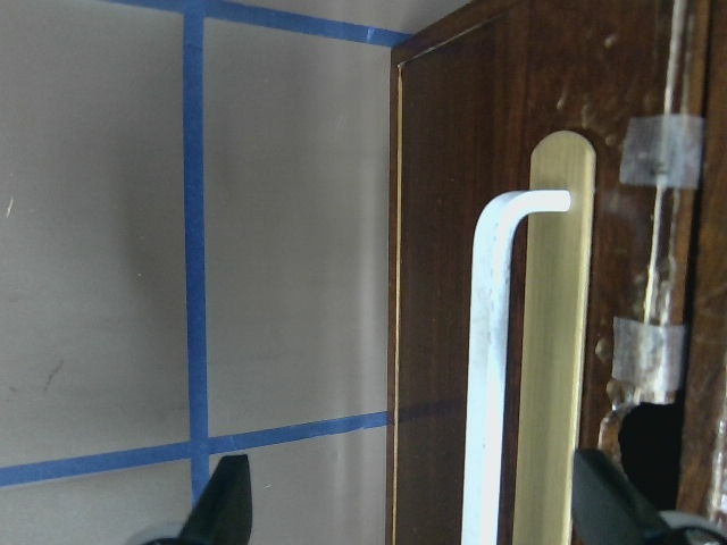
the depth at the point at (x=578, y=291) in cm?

18.1

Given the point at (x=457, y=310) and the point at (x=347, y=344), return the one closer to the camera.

point at (x=457, y=310)

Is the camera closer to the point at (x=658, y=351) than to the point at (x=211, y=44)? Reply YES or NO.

YES

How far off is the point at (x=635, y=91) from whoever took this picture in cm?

16.2

